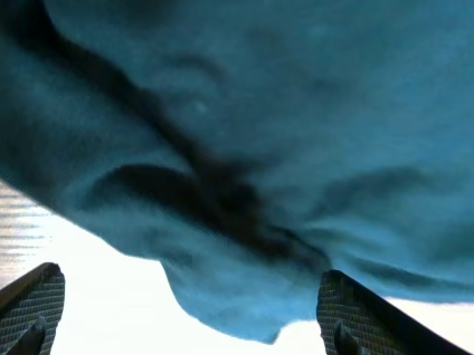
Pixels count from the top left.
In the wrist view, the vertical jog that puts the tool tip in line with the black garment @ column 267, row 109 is 3.7 cm up.
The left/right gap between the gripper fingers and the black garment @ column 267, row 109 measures 2.3 cm to the right.
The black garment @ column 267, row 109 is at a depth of 10.8 cm.
